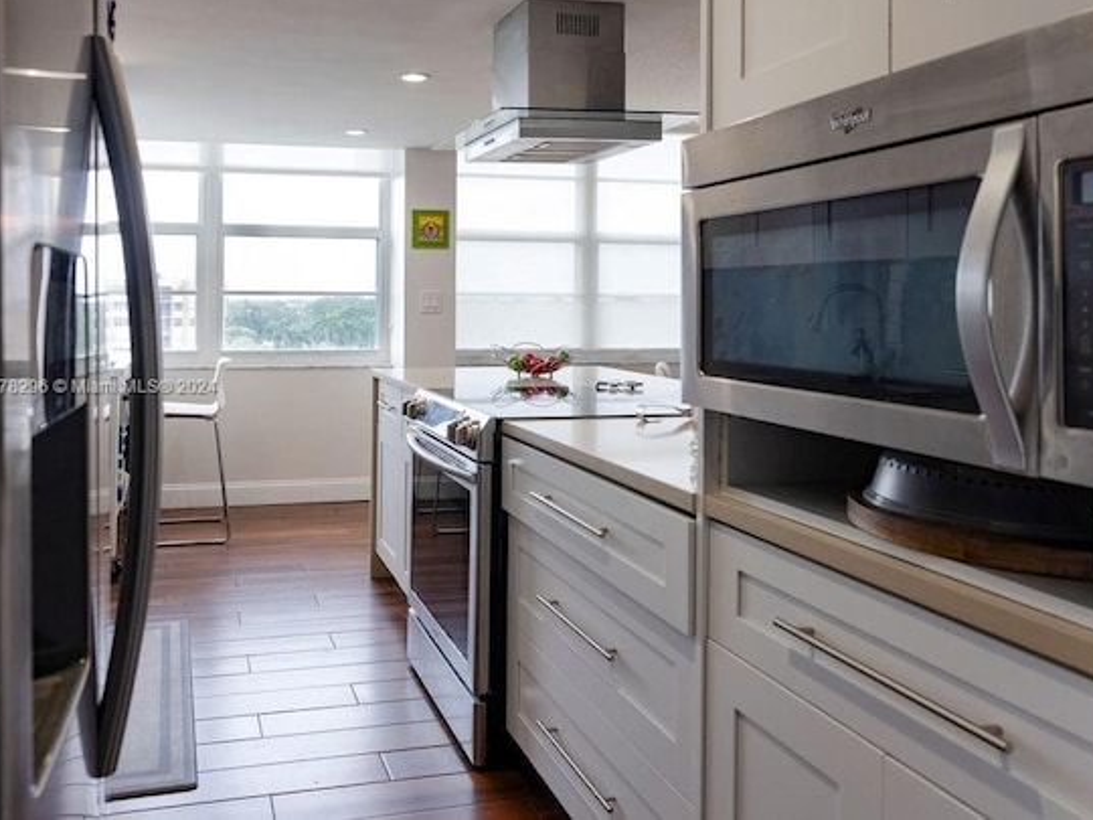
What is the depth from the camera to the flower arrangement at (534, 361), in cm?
387.9
